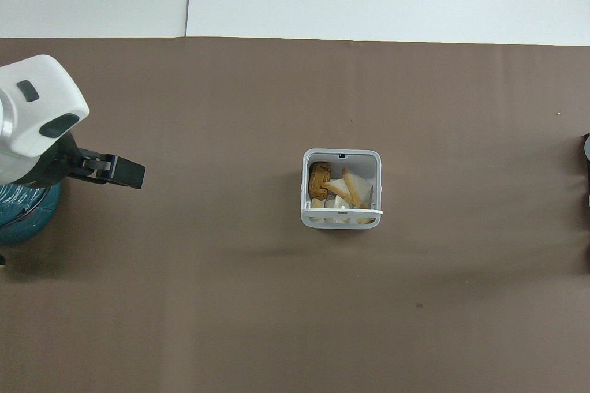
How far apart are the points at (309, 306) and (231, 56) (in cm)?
59.9
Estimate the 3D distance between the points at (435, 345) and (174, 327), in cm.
55.2
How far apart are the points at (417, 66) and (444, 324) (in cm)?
58.5
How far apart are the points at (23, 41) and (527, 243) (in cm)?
125.1
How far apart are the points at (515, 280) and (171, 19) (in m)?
0.99
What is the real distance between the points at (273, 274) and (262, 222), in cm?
11.5
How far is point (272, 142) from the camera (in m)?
0.90
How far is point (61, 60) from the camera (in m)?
0.93
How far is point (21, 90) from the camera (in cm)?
34.9
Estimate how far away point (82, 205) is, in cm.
86.4
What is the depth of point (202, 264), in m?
0.85
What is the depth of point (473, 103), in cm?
91.5
